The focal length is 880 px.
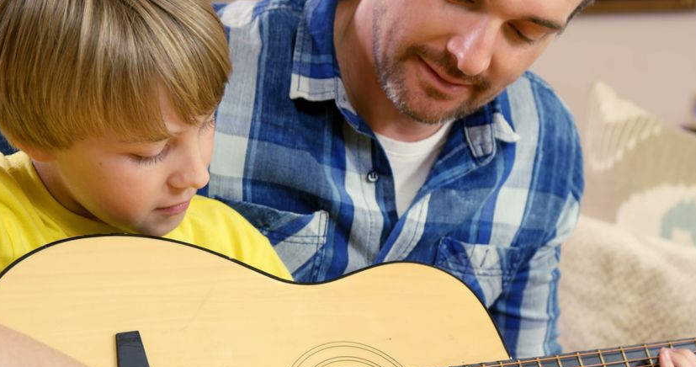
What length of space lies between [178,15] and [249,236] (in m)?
0.34

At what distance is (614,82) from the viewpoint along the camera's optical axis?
11.3 feet

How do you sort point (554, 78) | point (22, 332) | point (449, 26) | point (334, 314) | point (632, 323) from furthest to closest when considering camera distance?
point (554, 78) > point (632, 323) > point (449, 26) > point (334, 314) > point (22, 332)

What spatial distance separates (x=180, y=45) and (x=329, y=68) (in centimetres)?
44

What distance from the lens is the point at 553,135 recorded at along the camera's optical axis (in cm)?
151

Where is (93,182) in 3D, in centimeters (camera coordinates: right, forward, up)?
(-26, 93, 0)

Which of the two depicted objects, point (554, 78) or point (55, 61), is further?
point (554, 78)

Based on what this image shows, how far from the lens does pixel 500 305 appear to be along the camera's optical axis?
1.51m

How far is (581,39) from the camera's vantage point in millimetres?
3520

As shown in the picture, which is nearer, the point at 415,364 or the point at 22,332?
the point at 22,332

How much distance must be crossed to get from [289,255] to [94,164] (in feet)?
1.44

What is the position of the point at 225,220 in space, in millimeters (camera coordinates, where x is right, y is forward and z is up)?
(-159, 1155, -49)

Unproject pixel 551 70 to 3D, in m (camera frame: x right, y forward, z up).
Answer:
(0.83, 3.60, 0.46)

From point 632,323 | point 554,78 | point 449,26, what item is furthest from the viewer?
point 554,78

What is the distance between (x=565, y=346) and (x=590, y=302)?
0.10 m

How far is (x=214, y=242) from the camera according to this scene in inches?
43.5

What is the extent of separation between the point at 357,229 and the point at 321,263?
74 millimetres

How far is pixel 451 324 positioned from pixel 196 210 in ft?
1.16

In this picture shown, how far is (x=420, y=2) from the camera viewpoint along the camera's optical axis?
1233mm

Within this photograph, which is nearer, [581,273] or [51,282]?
[51,282]

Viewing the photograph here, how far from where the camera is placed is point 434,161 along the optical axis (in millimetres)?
1412

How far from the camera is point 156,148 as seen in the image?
36.2 inches

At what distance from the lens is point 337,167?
1.33 meters
